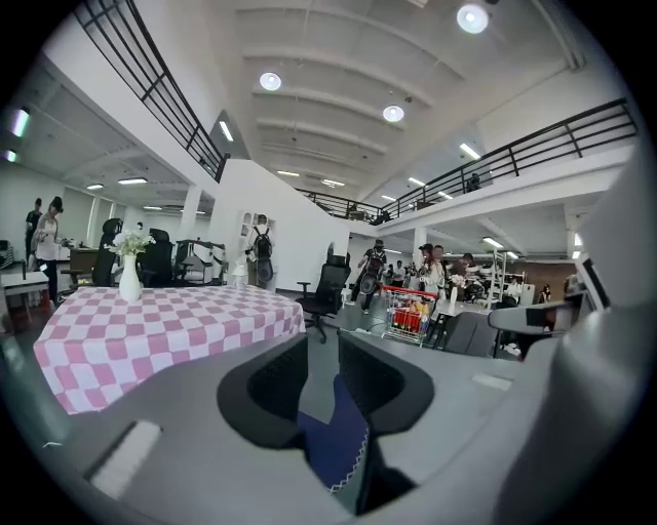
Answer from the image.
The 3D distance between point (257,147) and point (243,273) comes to 6.3 m.
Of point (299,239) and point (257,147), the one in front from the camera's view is point (299,239).
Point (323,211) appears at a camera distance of 4.1 m.
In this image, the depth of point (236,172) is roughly 3.6 m.
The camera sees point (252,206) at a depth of 3.6 m.
